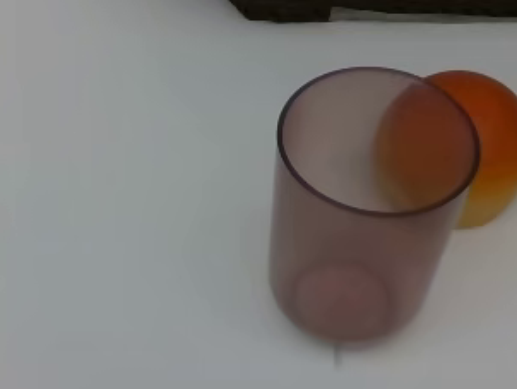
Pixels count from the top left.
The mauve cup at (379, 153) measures 6.4 cm across.
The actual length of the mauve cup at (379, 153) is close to 10.6 cm.
